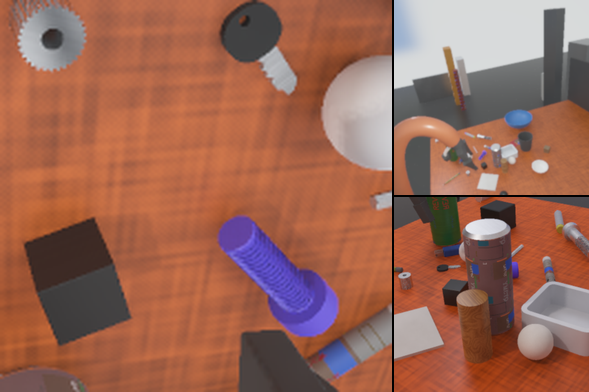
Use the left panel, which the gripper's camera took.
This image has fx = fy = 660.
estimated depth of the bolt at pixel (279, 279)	26.7 cm.
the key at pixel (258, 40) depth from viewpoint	22.2 cm.
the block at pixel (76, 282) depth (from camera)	21.9 cm.
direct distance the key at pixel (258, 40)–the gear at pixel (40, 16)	8.0 cm.
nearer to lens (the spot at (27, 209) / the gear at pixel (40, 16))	The gear at pixel (40, 16).
